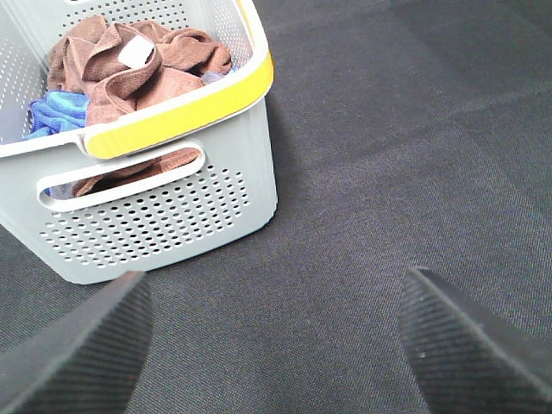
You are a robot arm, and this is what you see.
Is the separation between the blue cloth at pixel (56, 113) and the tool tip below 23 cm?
no
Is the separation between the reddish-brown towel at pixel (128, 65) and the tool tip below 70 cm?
yes
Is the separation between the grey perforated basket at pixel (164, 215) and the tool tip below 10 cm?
no
